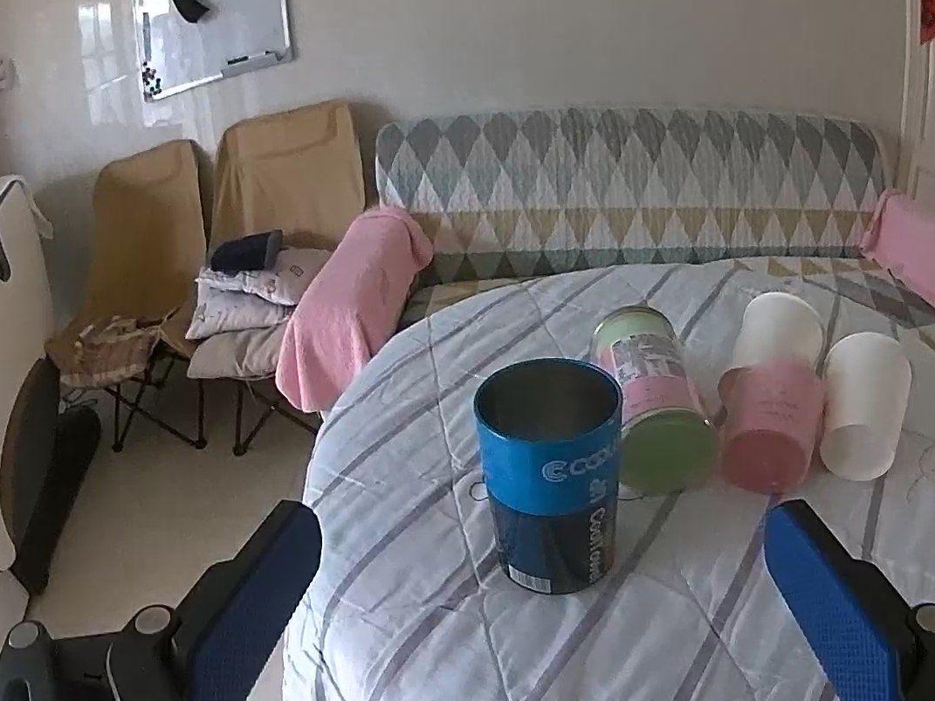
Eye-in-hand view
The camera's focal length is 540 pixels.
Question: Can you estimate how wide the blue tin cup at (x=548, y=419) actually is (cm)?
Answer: 5.9 cm.

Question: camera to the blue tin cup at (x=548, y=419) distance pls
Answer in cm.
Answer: 26.8 cm.

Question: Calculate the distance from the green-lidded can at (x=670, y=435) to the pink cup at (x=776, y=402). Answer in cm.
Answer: 7.3 cm.

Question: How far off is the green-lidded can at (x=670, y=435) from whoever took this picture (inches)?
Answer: 11.6 in.

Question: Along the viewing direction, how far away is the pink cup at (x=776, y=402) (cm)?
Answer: 30.4 cm.

